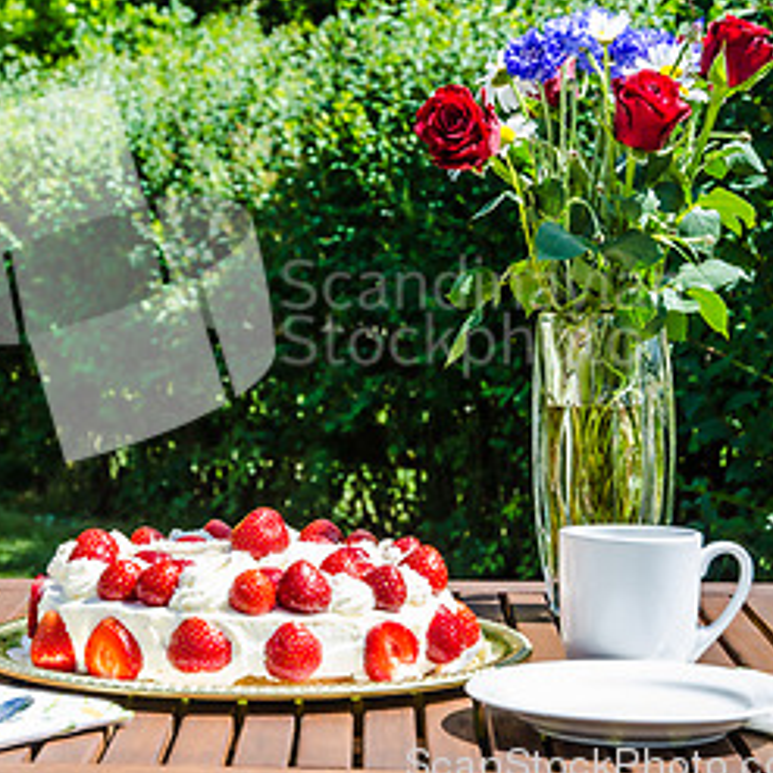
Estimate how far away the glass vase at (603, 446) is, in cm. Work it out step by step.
Edges: (556, 314), (556, 612)
Physical size ≈ 33.6 cm
Size in pixels = 612 - 314 = 298 px
Focal length ≈ 1540 px
Distance from the camera = focal length × physical size / size in pixels = 1540 × 33.6 / 298 = 173.6 cm
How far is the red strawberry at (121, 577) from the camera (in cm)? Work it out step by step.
Edges: (99, 597), (146, 563)
Physical size ≈ 5.5 cm
Size in pixels = √((146 - 99)² + (597 - 563)²) = 58 px
Distance from the camera = focal length × physical size / size in pixels = 1540 × 5.5 / 58 = 146.0 cm
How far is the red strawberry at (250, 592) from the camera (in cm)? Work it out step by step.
Edges: (229, 592), (276, 592)
Physical size ≈ 4.4 cm
Size in pixels = 276 - 229 = 47 px
Distance from the camera = focal length × physical size / size in pixels = 1540 × 4.4 / 47 = 144.2 cm
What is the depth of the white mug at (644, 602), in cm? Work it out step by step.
Edges: (557, 592), (750, 592)
Physical size ≈ 18.2 cm
Size in pixels = 750 - 557 = 193 px
Distance from the camera = focal length × physical size / size in pixels = 1540 × 18.2 / 193 = 145.2 cm
